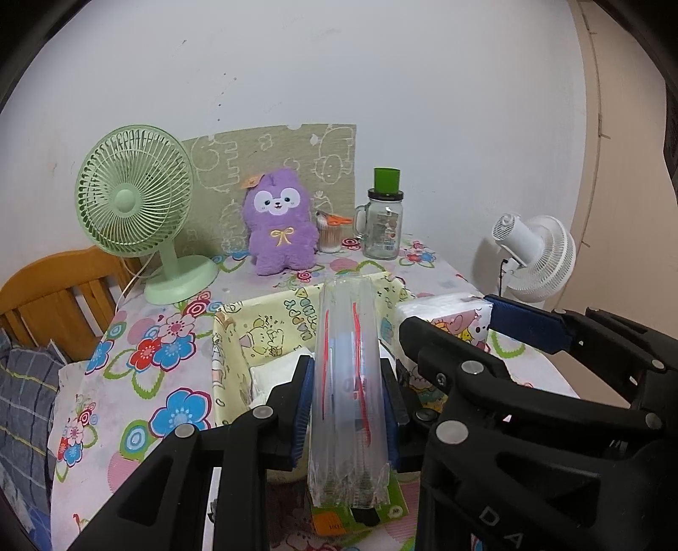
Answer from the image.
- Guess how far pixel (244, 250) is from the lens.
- around 23.3 inches
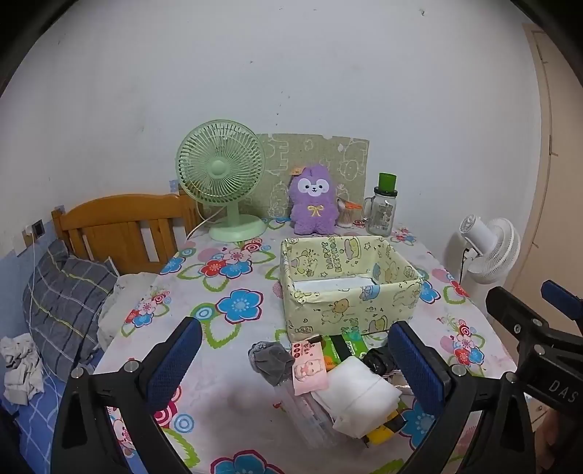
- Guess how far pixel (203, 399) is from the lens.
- around 8.8 inches
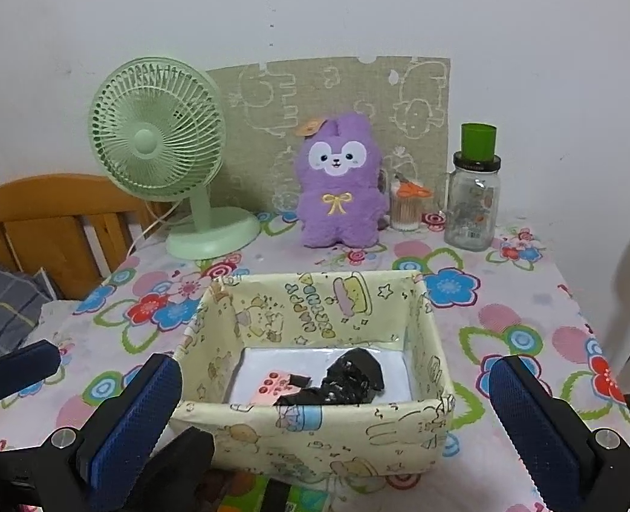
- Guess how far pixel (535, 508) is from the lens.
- around 7.9 inches
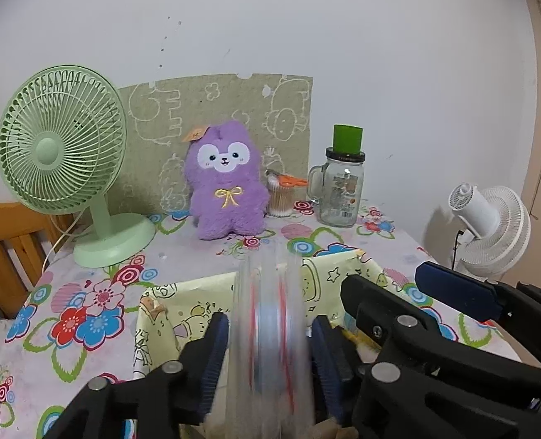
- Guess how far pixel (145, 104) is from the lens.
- around 17.0 inches
